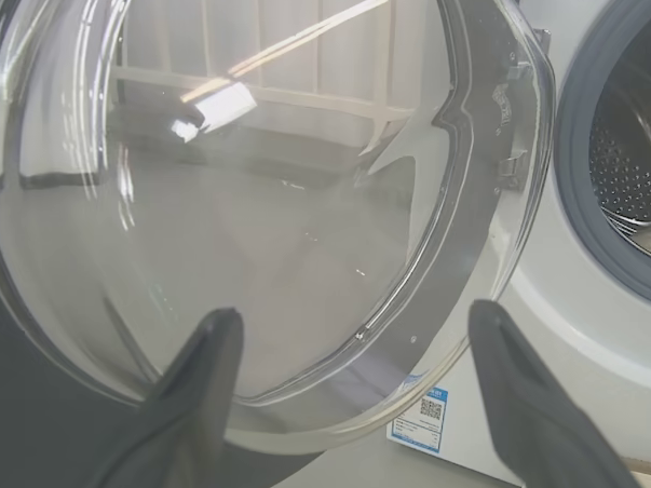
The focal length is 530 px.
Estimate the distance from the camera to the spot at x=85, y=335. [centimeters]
24.0cm.

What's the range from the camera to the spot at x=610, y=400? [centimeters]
51.0cm.

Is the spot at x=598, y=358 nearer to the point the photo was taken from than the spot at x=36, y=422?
Nope.

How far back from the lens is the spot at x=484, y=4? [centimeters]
27.7cm.

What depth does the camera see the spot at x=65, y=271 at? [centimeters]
22.4cm.

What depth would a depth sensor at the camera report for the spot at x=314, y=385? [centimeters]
34.0cm.

